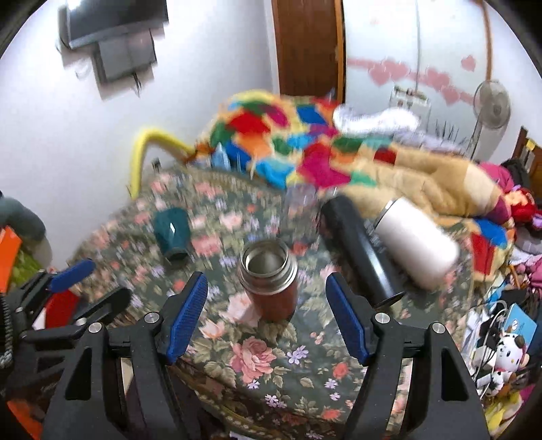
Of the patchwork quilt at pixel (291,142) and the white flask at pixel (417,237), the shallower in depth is the white flask.
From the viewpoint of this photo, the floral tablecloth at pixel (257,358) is 23.2 centimeters away.
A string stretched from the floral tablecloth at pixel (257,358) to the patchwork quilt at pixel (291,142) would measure 76.8 centimeters.
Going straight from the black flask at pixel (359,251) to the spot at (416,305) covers 13.7 centimeters.
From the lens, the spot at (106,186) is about 101.0 centimeters away.
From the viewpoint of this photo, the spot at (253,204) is 42.9 centimeters away.
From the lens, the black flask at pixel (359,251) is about 25.8 centimeters away.
